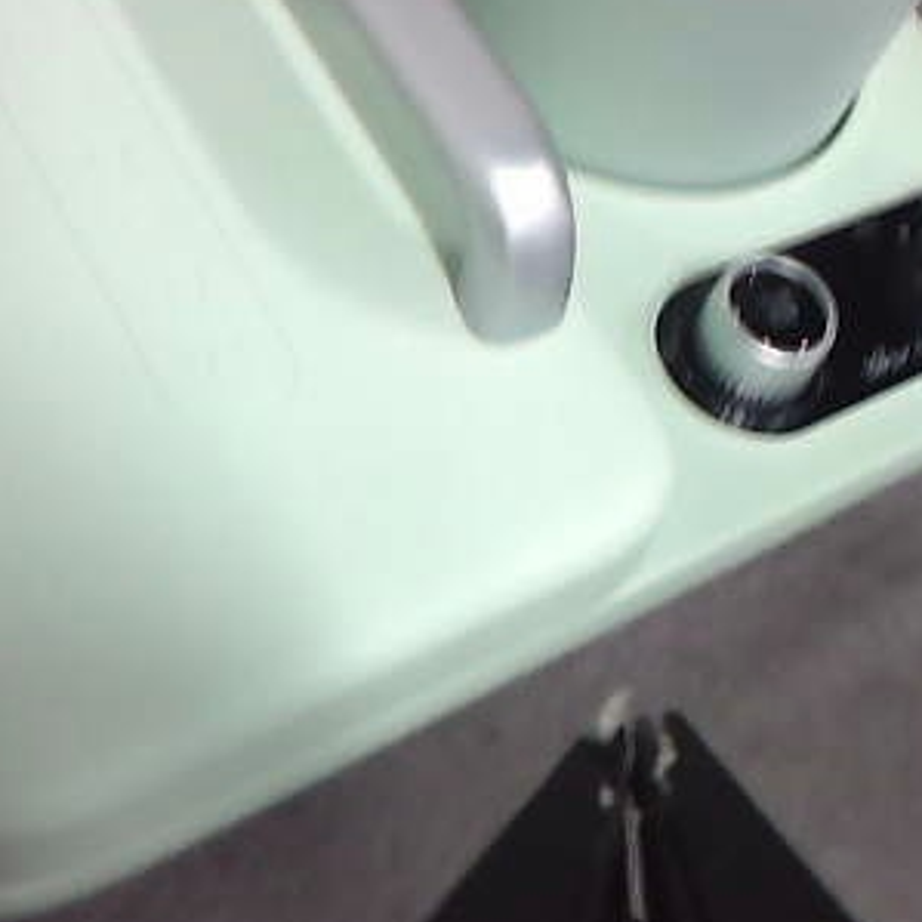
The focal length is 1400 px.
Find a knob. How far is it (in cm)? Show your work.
Pixel: (769, 325)
Edge pixels: (727, 389), (804, 266)
Size in the image = √((804 − 727)² + (389 − 266)²) = 145 px
Physical size ≈ 3.8 cm
Distance = focal length × physical size / size in the image = 1400 × 3.8 / 145 = 36.7 cm
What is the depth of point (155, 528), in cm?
25.9
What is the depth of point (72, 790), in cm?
23.5
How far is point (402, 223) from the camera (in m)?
0.308
